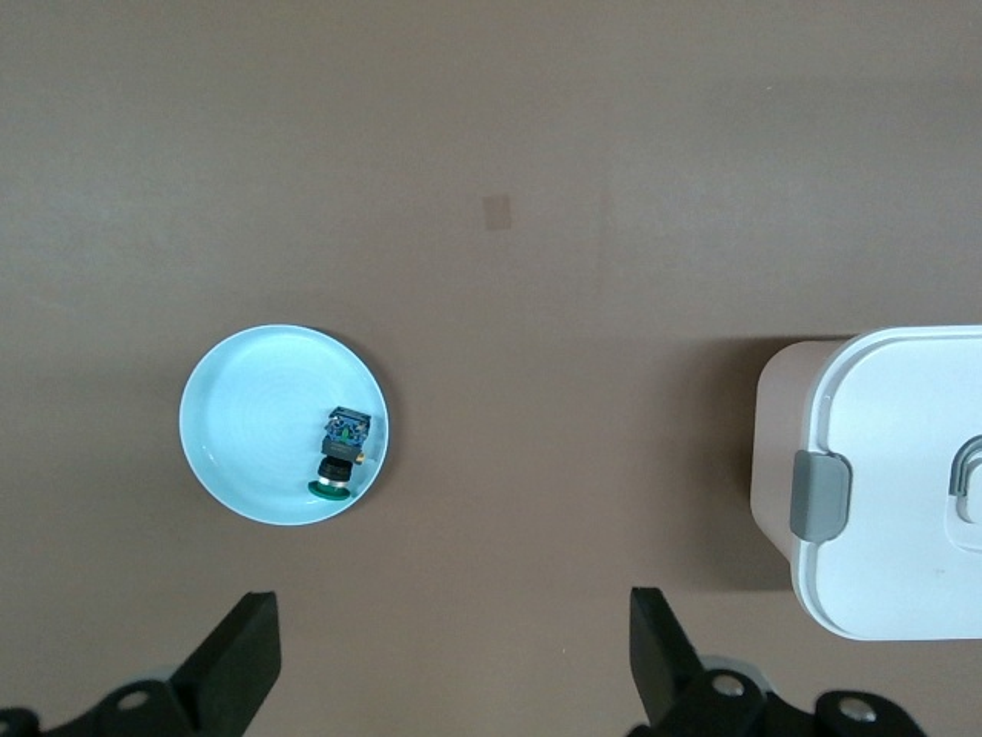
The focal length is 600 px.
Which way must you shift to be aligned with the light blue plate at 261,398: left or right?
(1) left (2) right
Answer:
1
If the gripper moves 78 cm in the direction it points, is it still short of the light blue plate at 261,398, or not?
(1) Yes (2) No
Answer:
2
